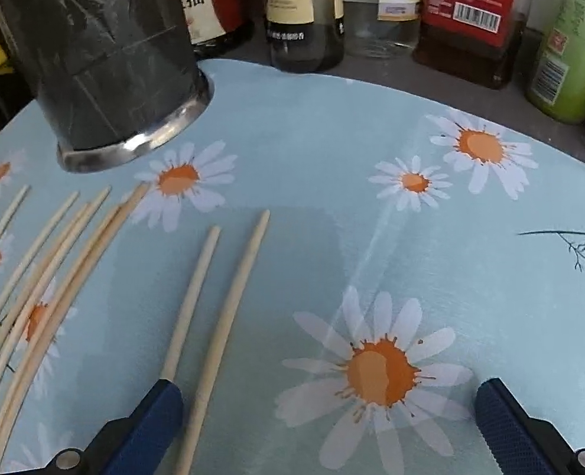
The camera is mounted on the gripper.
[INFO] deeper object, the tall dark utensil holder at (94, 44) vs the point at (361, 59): point at (361, 59)
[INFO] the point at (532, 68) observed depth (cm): 19.7
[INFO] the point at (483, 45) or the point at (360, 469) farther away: point at (483, 45)
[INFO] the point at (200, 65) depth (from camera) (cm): 25.8
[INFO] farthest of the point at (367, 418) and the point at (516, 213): point at (516, 213)
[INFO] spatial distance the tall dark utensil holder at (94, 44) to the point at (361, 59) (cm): 18.1
